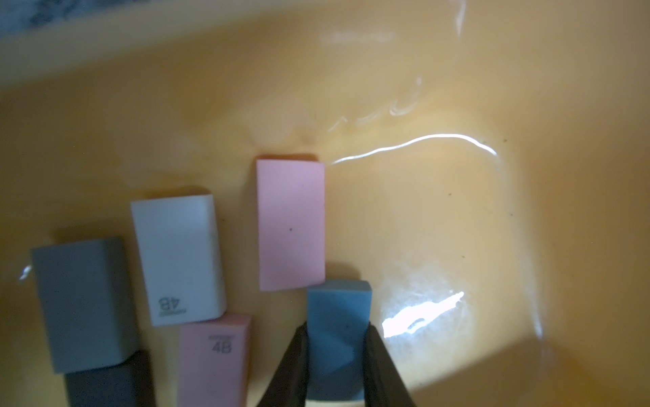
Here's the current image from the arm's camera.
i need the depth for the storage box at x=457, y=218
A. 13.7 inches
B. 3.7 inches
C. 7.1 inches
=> B
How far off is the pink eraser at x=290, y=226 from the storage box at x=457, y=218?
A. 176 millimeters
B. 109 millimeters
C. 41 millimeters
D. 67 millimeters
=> D
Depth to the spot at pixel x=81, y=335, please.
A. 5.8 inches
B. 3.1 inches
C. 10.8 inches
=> B
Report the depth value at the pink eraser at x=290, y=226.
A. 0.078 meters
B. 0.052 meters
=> A
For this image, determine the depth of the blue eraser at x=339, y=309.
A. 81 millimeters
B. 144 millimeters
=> A
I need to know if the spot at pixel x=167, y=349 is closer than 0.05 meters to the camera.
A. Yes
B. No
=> B
